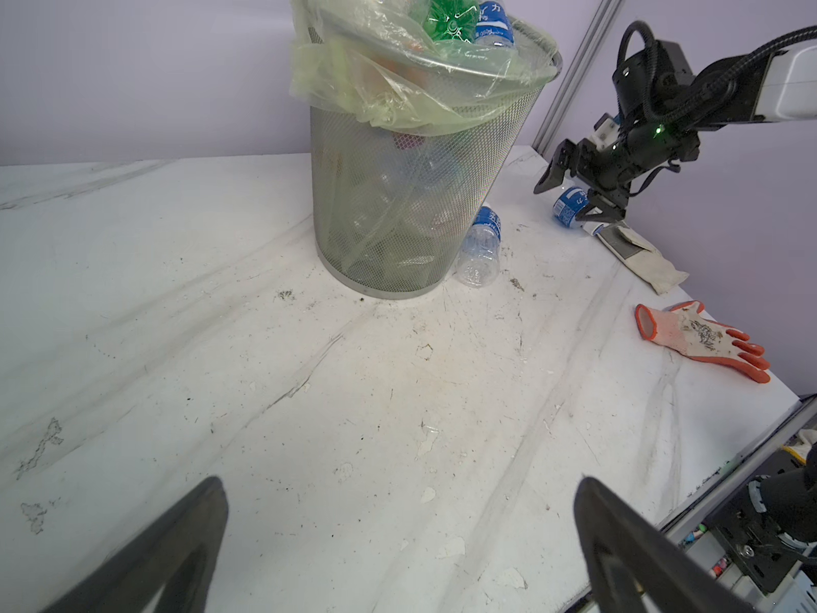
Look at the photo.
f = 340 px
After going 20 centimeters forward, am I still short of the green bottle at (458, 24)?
yes
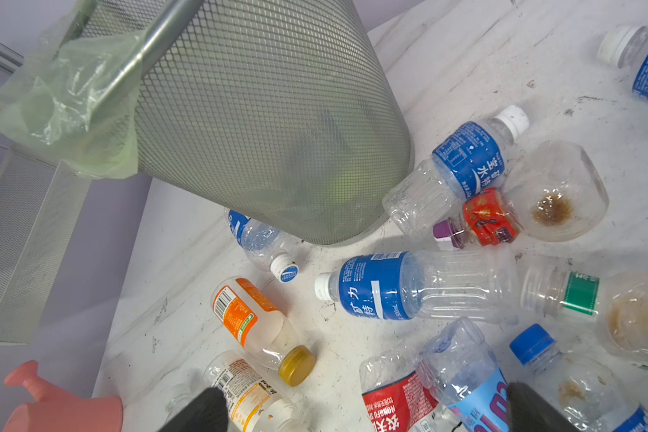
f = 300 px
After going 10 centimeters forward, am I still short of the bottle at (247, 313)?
yes
